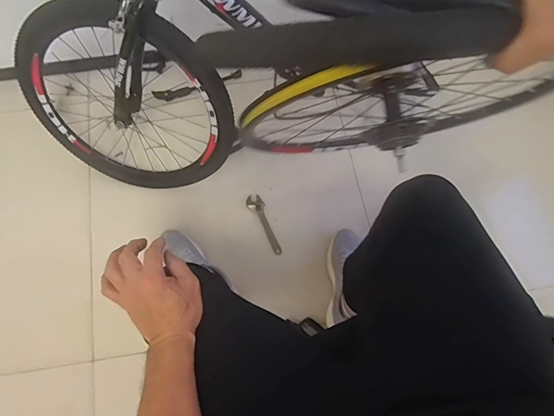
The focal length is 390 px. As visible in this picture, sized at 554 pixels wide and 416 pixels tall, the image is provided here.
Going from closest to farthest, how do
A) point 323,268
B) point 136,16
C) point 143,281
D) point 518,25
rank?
1. point 518,25
2. point 143,281
3. point 136,16
4. point 323,268

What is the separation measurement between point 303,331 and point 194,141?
57.7 centimetres

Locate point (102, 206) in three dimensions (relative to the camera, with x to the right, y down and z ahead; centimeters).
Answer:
(-49.3, -0.3, 105.6)

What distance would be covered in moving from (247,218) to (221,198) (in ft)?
0.32

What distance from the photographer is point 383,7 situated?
409 mm

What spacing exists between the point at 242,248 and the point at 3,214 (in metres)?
0.82

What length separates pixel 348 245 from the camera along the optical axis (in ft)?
3.53

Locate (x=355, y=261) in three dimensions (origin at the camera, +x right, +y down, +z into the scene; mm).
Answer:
(178, 126, 912)

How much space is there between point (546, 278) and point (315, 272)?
2.712 feet

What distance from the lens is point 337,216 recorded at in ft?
3.78

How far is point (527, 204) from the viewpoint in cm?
136.3

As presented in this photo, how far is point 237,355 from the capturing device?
20.67 inches

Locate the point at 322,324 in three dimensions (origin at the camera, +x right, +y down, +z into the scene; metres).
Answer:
(0.118, 0.314, 1.044)

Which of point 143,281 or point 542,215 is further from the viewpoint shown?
point 542,215

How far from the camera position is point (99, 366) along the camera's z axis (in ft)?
3.21

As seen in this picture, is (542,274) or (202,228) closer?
(202,228)

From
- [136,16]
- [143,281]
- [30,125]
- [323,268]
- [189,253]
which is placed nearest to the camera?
[143,281]

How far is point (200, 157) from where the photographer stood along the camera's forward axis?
1044 millimetres

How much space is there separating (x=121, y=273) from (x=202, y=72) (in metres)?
0.51

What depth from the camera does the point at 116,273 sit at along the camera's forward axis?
49.1 centimetres

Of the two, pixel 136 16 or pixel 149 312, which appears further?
pixel 136 16

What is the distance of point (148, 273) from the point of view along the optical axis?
0.47 m

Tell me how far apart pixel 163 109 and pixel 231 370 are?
0.68 metres
